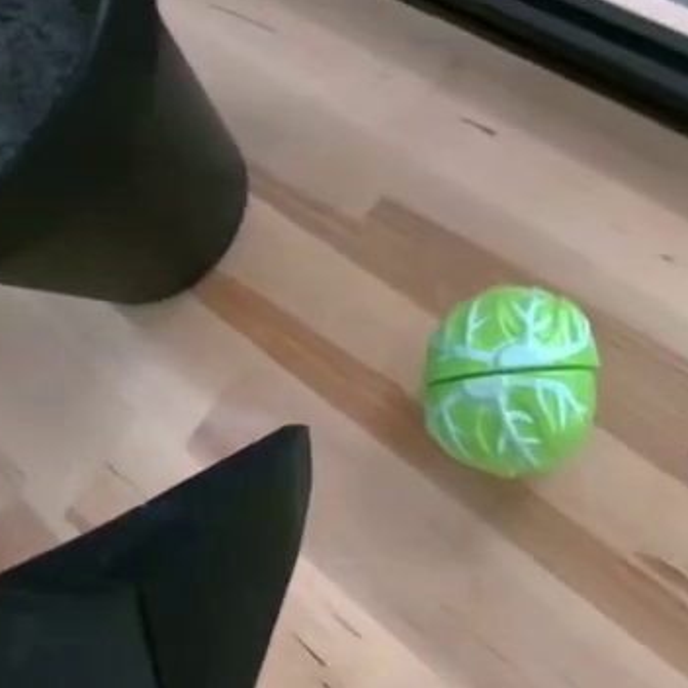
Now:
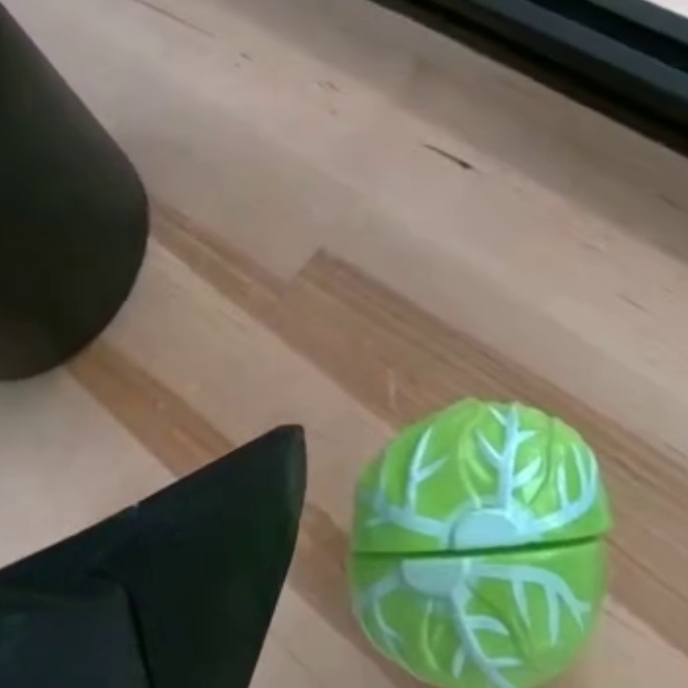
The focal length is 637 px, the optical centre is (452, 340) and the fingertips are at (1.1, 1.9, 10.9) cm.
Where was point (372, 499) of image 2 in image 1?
[441, 345]
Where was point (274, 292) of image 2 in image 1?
[349, 229]
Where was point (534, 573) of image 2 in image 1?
[549, 383]
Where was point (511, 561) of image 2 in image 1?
[534, 376]
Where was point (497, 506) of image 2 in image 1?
[524, 343]
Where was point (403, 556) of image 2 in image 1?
[463, 377]
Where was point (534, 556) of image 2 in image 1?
[549, 373]
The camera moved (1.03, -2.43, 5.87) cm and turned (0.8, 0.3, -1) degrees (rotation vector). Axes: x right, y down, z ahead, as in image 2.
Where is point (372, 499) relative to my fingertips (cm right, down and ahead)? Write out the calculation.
In image 1: (441, 345)
Lens distortion: small
With the camera's turn undone = (441, 345) rotated by (-0.8, -0.3, 1) degrees = (437, 354)
Shift in y = 354 - 499 = -145 px
Pixels from centre = 354 - 340 = 14 px
Depth = (focal length · move down - pixels from centre · move ahead) / shift = (637 · (-2.43) - 14 · 5.87) / (-145) = (-1547.91 - 82.18) / (-145) = -1630.09 / (-145) = 11.2 cm
Right of the camera = (x - centre x) · depth / focal length = (372 - 452) · 11.2 / 637 = -1.4 cm
Down from the camera = (y - centre y) · depth / focal length = (499 - 340) · 11.2 / 637 = 2.8 cm
Offset = (right, down, depth) - fingertips = (-1.4, 2.8, 11.2) - (1.1, 1.9, 10.9) = (-2.5, 0.9, 0.3) cm
Between the fingers? maybe
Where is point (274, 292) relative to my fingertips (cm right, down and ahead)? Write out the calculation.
In image 1: (349, 229)
Lens distortion: small
With the camera's turn undone = (349, 229) rotated by (-0.8, -0.3, 1) degrees = (348, 236)
Shift in x = 348 - 274 = 74 px
Pixels from centre = 348 - 452 = -104 px
Depth = (focal length · move right - pixels from centre · move ahead) / shift = (637 · 1.03 - (-104) · 5.87) / 74 = (656.11 - (-610.48)) / 74 = 1266.59 / 74 = 17.1 cm
Right of the camera = (x - centre x) · depth / focal length = (274 - 452) · 17.1 / 637 = -4.8 cm
Down from the camera = (y - centre y) · depth / focal length = (292 - 340) · 17.1 / 637 = -1.3 cm
Offset = (right, down, depth) - fingertips = (-4.8, -1.3, 17.1) - (1.1, 1.9, 10.9) = (-5.9, -3.2, 6.2) cm
Between the fingers? no
